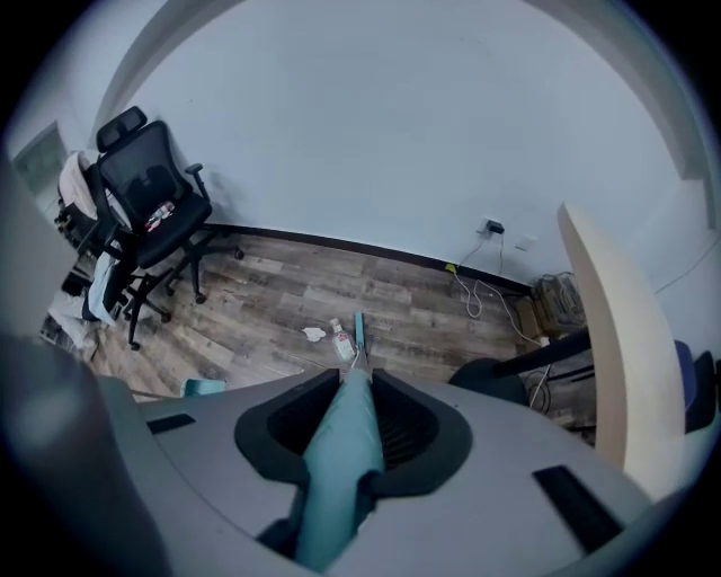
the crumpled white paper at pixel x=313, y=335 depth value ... 790 mm
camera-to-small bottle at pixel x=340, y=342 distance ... 777 mm
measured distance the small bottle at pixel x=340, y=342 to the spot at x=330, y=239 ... 625 mm
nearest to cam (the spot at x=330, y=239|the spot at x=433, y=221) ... the spot at x=433, y=221
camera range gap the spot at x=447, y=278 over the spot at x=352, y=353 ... 249 mm
